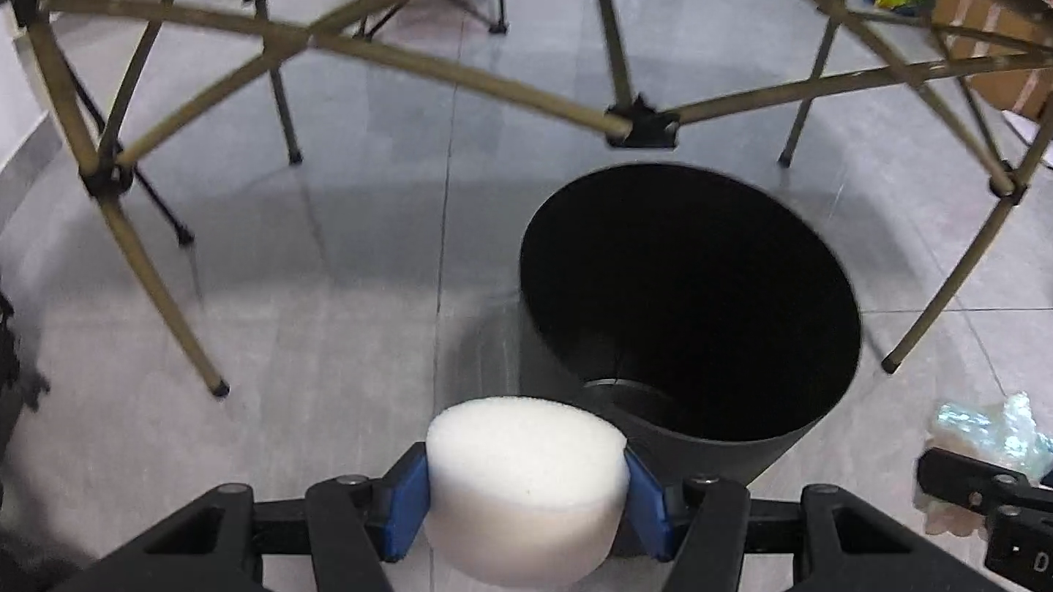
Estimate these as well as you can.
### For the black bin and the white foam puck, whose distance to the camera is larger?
Between the black bin and the white foam puck, the one lying at greater depth is the black bin.

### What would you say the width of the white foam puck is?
To grasp the white foam puck, the gripper must open about 4.7 centimeters.

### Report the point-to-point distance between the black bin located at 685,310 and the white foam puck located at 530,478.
Taking depth into account, the black bin located at 685,310 and the white foam puck located at 530,478 are 38.9 centimeters apart.

